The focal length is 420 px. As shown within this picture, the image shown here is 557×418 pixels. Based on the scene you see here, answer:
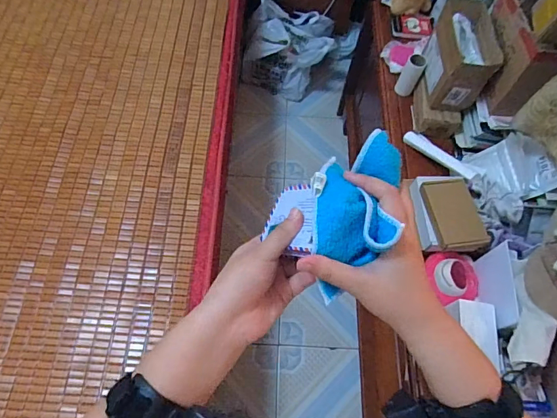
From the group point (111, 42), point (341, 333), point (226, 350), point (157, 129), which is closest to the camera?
point (226, 350)

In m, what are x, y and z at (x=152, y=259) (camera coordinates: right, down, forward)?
(-0.276, 0.110, 0.905)

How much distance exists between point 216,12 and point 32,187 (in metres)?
0.749

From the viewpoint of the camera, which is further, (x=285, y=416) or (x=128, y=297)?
(x=285, y=416)

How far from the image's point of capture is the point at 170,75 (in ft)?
3.759

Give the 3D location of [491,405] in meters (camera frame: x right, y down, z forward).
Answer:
(0.159, 0.147, 0.321)

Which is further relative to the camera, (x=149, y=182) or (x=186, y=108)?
(x=186, y=108)

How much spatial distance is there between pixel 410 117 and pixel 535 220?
36.9 cm

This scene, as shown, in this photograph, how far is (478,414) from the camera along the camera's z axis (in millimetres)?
325

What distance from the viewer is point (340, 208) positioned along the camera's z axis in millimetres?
323

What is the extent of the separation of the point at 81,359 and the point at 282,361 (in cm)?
67.2

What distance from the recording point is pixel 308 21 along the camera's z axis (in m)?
1.627

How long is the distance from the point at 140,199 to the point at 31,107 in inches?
16.77

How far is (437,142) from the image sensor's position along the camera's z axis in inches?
40.14

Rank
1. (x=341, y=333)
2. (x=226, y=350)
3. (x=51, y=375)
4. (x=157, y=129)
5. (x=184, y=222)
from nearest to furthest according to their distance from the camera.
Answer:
(x=226, y=350)
(x=51, y=375)
(x=184, y=222)
(x=157, y=129)
(x=341, y=333)

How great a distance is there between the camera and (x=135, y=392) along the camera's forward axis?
307 millimetres

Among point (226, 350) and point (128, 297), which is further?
point (128, 297)

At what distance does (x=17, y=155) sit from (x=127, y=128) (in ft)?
0.882

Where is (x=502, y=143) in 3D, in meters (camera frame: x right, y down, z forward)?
(0.474, -0.140, 0.898)

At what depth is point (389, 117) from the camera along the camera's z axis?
1.048 meters

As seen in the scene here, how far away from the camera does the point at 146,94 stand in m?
1.113

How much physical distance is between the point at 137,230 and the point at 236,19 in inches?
30.20

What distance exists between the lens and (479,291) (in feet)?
2.620
